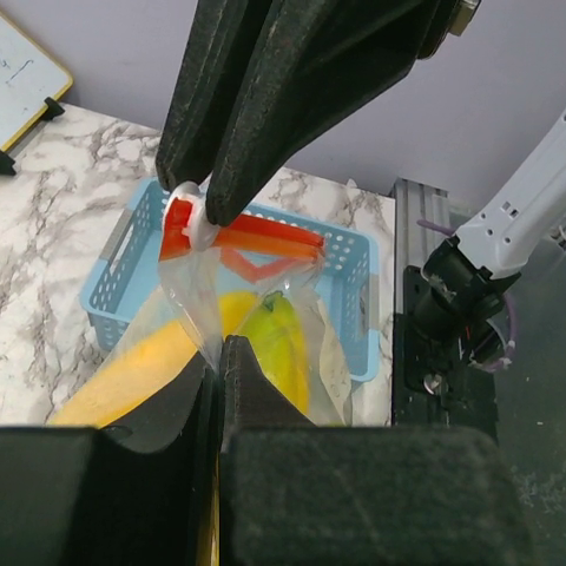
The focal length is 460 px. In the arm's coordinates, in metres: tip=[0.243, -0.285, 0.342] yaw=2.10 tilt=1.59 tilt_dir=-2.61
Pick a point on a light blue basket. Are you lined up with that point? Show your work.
Light blue basket: pixel (123, 277)
Going straight down, the gripper lands at: (173, 558)
Gap right in the image ≈ -0.085 m
Gap up in the image ≈ 0.277 m
Image right, in the arm's axes = (cos(yaw), sin(yaw)) = (cos(2.10), sin(2.10)) = (-0.505, 0.863)
Image up, in the arm's axes = (-sin(yaw), cos(yaw)) = (-0.863, -0.505)
Move = gap right * image right + gap up * image up = -0.085 * (-0.505, 0.863) + 0.277 * (-0.863, -0.505) = (-0.196, -0.213) m
New position = tip + move = (0.243, -0.285) + (-0.196, -0.213) = (0.047, -0.498) m
Length of the move = sqrt((-0.196)^2 + (-0.213)^2) = 0.289 m
Lined up (within 0.02 m)? 0.289 >= 0.02, so no
